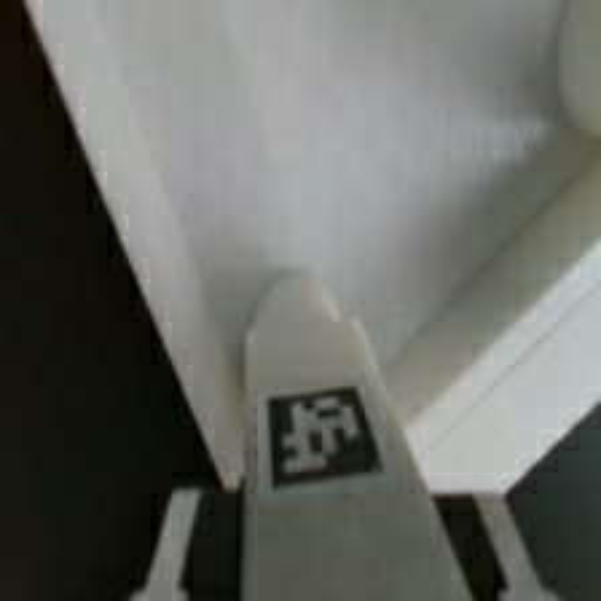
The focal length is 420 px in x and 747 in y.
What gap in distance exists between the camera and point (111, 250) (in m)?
0.13

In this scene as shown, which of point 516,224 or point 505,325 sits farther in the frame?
point 516,224

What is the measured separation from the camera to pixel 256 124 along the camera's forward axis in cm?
12.9

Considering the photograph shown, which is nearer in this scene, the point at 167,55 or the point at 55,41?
the point at 55,41

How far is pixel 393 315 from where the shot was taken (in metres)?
0.14

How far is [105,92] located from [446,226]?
0.341ft

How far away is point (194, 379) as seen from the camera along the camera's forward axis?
0.11 meters

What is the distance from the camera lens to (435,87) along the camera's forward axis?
0.436ft

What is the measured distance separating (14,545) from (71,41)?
0.11m

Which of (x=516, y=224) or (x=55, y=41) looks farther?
(x=516, y=224)

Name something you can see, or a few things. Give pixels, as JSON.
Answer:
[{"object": "leg", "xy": [323, 403]}]

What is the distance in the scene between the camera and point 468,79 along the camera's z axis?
0.13m

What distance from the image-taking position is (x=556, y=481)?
0.538ft

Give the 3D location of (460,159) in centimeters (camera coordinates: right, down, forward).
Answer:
(5.0, -2.5, 13.7)

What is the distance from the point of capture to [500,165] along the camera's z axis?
13.9cm

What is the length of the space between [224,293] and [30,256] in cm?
5.9

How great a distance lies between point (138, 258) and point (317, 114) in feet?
0.19

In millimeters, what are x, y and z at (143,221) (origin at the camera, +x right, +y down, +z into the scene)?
(-41, -11, 107)
